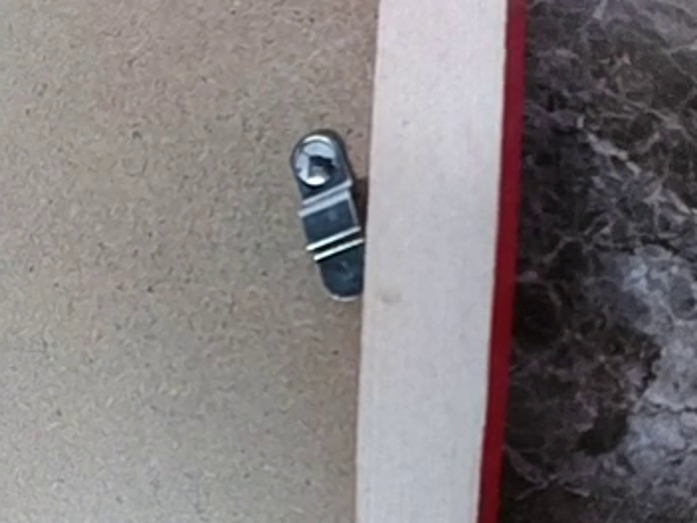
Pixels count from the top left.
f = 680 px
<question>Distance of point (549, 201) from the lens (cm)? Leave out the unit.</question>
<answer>9.3</answer>
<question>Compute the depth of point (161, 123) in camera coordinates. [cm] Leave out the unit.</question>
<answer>10.6</answer>
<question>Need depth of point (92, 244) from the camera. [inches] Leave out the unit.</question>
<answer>4.3</answer>
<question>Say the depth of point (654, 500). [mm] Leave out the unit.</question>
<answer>86</answer>
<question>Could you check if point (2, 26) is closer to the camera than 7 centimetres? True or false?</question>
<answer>False.</answer>
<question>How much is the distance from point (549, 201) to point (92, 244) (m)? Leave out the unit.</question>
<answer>0.074</answer>
